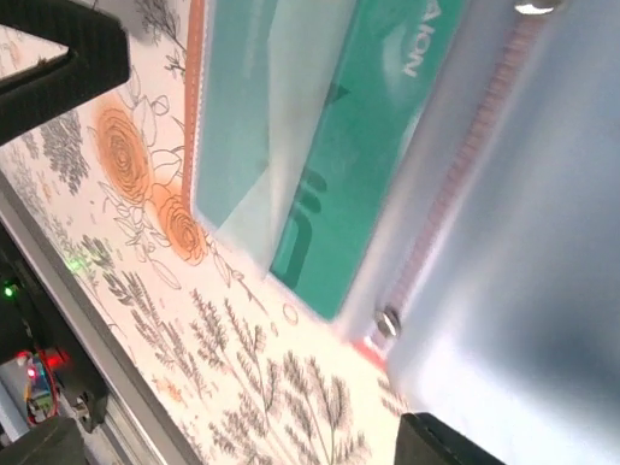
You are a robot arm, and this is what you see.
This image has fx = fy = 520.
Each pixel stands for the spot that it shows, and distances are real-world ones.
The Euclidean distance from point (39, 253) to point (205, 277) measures 193 millimeters.
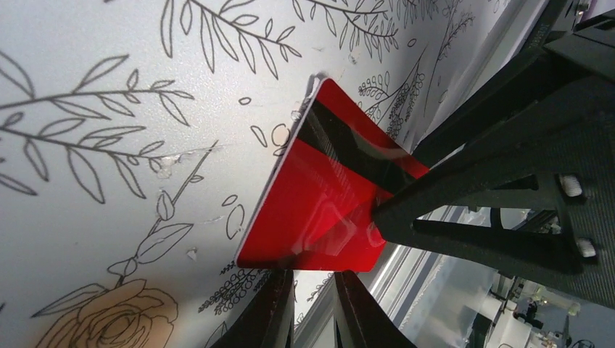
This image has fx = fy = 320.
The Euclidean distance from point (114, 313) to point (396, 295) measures 152 millimeters.
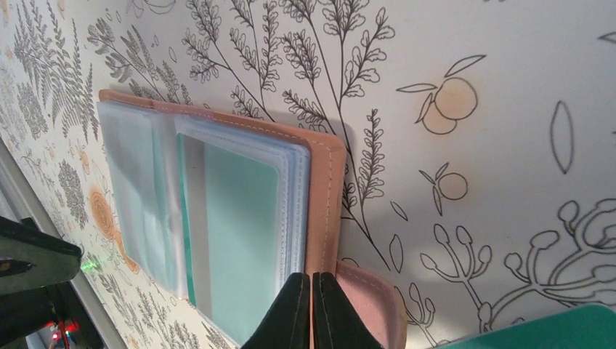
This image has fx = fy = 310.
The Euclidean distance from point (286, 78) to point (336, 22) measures 23 millimeters.
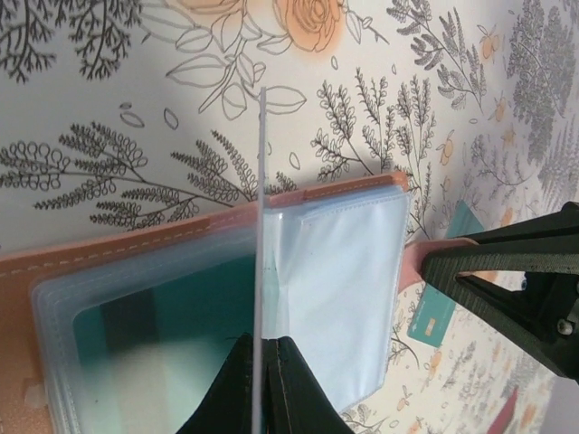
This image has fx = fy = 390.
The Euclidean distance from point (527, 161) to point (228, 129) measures 281 millimeters.
